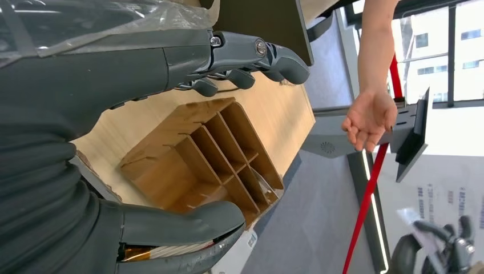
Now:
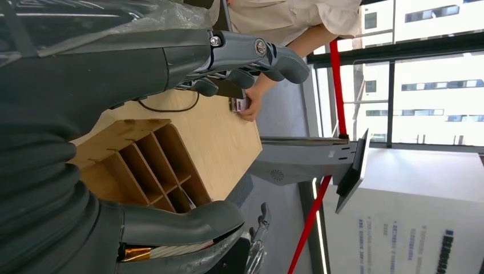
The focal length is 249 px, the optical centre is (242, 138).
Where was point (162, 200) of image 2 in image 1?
[233, 180]
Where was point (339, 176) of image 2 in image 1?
[398, 143]
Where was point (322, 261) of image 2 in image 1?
[378, 232]
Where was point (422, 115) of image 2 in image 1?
out of view
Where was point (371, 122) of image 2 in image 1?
[425, 81]
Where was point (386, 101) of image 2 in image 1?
[441, 55]
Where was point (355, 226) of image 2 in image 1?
[414, 195]
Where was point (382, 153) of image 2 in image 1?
[443, 113]
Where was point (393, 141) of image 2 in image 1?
[455, 99]
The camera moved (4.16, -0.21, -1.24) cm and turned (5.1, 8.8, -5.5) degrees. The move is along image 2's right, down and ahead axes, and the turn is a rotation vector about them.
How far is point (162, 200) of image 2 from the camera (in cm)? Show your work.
Same point in image 1: (233, 180)
Lens distortion: small
With the camera's turn undone = (233, 180) rotated by (-5.1, -8.8, 5.5) degrees = (188, 201)
Disparity in x = 188 − 162 = 26 px
Pixels from centre = 188 − 242 = -54 px
Depth = (focal length × move right − pixels from centre × move ahead) / disparity = (249 × 4.16 − (-54) × (-1.24)) / 26 = (1035.84 − 66.96) / 26 = 968.88 / 26 = 37.3 cm
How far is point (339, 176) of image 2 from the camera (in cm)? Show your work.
Same point in image 1: (398, 143)
Lens distortion: small
With the camera's turn undone = (398, 143) rotated by (-5.1, -8.8, 5.5) degrees = (348, 176)
Disparity in x = 348 − 339 = 9 px, too small to triangulate
Depth by eye ≈ 119.5 cm
